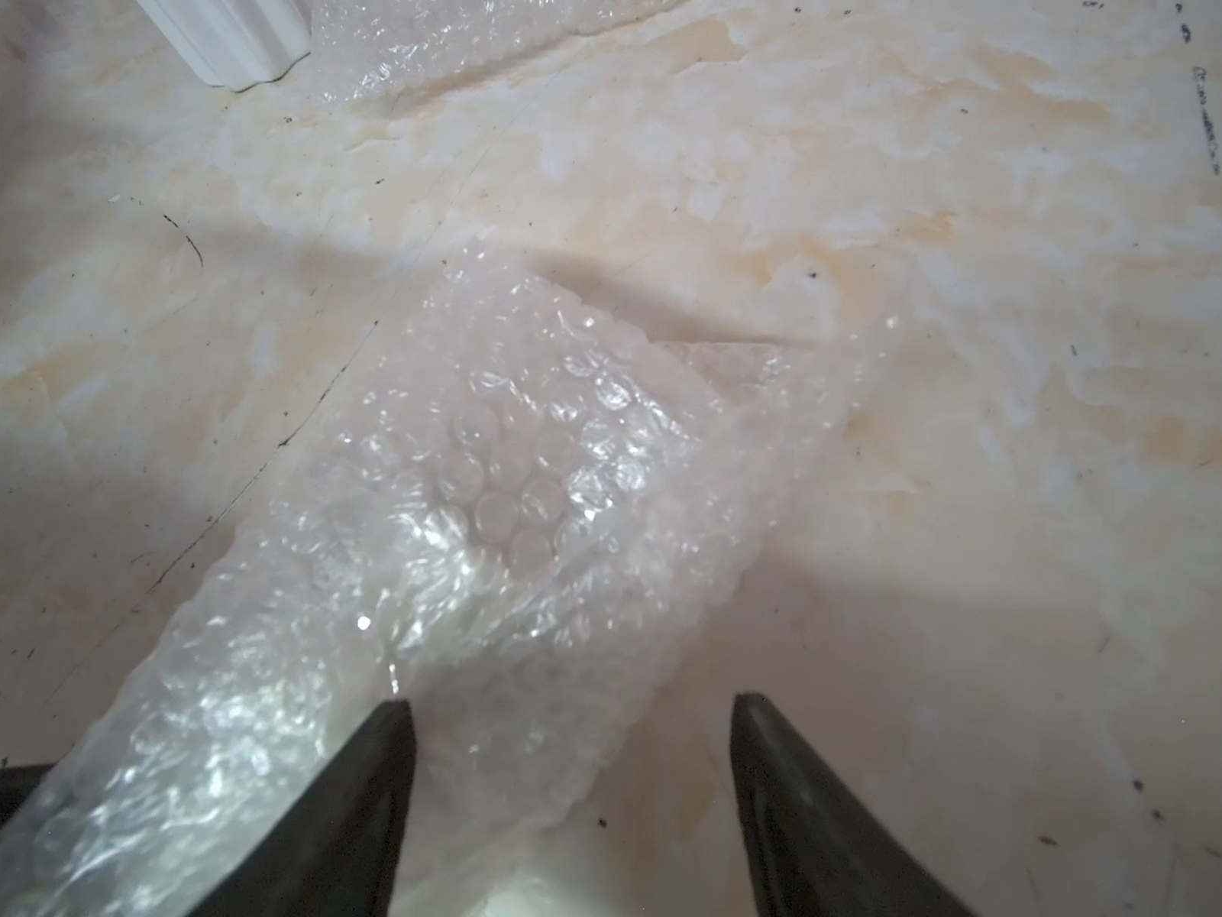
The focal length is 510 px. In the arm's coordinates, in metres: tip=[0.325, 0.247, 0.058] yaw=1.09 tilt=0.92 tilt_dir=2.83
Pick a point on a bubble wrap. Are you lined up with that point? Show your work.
Bubble wrap: pixel (384, 46)
Where the gripper would land if lowered straight down: (604, 733)
Offset right in the image ≈ -0.091 m
Offset up in the image ≈ 0.261 m
Image right, in the arm's axes = (cos(yaw), sin(yaw)) = (cos(1.09), sin(1.09)) = (0.462, 0.887)
Image up, in the arm's axes = (-sin(yaw), cos(yaw)) = (-0.887, 0.462)
Move = offset right * image right + offset up * image up = -0.091 * (0.462, 0.887) + 0.261 * (-0.887, 0.462) = (-0.274, 0.040) m
New position = tip + move = (0.325, 0.247) + (-0.274, 0.040) = (0.051, 0.287) m
Length of the move = sqrt((-0.274)^2 + 0.040^2) = 0.277 m
Lined up (within 0.02 m)? 0.277 >= 0.02, so no
